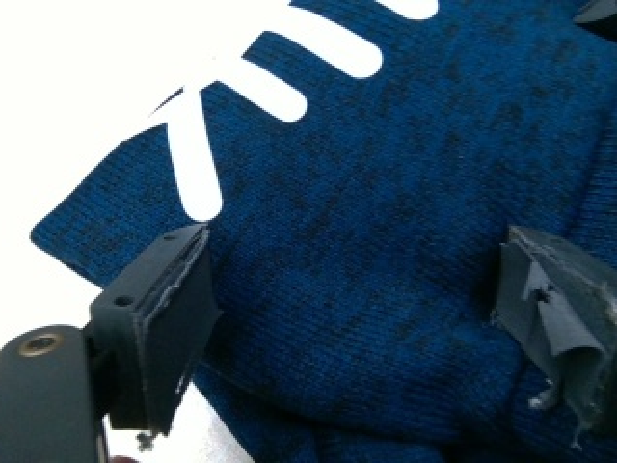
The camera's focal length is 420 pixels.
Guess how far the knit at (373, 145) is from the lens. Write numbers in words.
thirteen centimetres
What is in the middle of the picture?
Dark blue knit fabric
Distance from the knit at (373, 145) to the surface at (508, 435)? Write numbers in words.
nine centimetres
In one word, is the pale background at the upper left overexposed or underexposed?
Overexposed
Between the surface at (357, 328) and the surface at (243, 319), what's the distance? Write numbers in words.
three centimetres
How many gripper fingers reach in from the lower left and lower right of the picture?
Two gripper fingers reach in.
